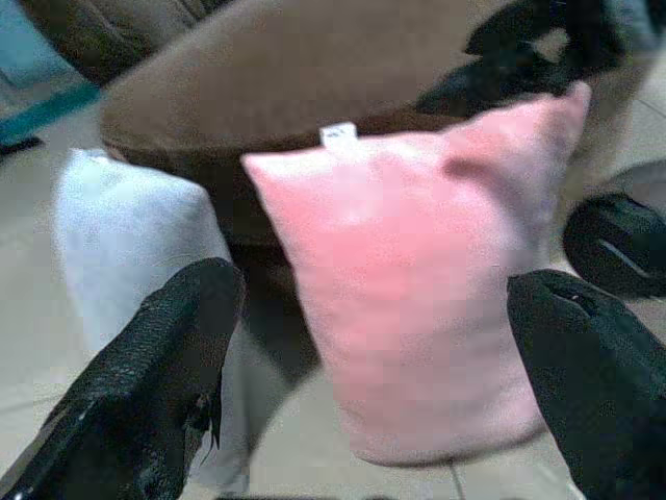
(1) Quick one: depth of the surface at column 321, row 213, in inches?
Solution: The depth is 14.2 inches.
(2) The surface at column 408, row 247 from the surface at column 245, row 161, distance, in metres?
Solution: ~0.177 metres
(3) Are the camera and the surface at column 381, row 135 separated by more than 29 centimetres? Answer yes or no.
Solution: Yes
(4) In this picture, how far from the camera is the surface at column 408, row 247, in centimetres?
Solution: About 35.1 centimetres from the camera.
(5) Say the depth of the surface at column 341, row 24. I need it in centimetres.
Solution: It's roughly 41.5 centimetres from the lens.
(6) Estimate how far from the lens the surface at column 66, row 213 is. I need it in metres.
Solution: Close to 0.465 metres.
